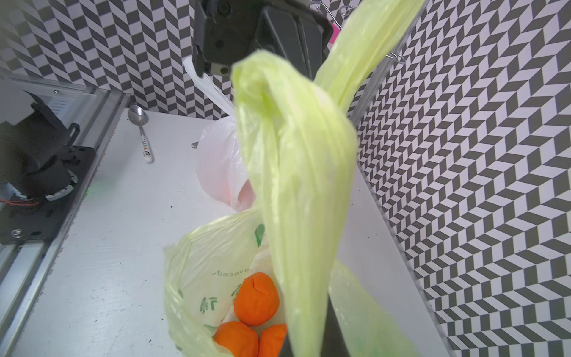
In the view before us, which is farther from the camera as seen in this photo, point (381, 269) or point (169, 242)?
point (381, 269)

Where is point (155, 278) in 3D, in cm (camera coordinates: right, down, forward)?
(-24.5, 15.0, 34.3)

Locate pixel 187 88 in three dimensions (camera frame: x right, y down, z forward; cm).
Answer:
(-32.3, -26.5, 58.4)

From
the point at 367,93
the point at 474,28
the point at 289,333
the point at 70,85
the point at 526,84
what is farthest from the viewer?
the point at 367,93

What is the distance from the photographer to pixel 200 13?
0.129m

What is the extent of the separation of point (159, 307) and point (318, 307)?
1.241ft

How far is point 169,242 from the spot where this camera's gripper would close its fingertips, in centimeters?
38.4

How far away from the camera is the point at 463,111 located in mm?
445

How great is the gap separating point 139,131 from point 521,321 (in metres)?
0.881

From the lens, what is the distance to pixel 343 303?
414 millimetres

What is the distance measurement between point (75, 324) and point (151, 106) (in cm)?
53.1

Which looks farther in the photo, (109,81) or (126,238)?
(109,81)

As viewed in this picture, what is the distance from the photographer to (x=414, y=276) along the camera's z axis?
53.5cm

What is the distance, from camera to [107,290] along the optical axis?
0.313 meters

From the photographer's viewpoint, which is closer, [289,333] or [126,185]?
[289,333]

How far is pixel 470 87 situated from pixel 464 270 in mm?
370

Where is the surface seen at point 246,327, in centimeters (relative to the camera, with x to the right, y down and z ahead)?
(-7.2, 18.7, 28.2)

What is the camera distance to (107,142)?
46.3 cm

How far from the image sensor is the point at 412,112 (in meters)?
0.569

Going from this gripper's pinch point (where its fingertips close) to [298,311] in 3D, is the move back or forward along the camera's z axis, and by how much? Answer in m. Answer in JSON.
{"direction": "back", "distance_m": 0.034}

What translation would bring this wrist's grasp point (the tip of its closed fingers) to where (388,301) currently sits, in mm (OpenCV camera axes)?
(216, 207, 380)

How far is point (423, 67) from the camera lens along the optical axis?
54.4 cm

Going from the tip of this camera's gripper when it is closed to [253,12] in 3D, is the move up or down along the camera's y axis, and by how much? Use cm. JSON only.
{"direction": "up", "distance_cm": 15.5}

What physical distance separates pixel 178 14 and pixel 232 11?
491mm

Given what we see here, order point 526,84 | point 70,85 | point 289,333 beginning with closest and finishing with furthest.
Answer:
point 289,333
point 526,84
point 70,85

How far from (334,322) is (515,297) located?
48.2 centimetres

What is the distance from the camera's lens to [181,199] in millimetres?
443
